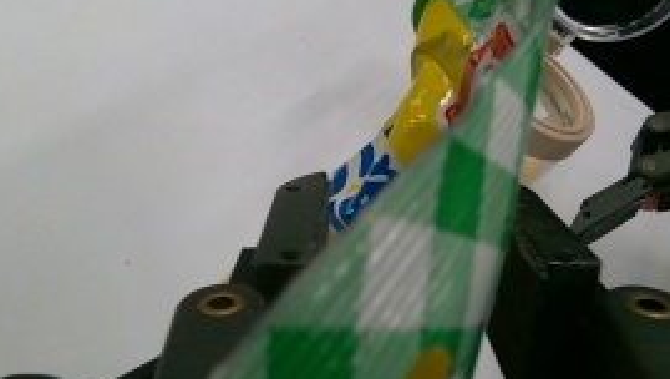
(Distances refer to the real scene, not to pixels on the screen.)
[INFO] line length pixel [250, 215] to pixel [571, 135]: 0.165m
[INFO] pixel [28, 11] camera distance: 0.293m
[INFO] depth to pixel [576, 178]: 0.416m
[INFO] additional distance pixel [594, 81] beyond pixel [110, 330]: 0.314m
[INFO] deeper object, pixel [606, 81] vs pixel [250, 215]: pixel [606, 81]
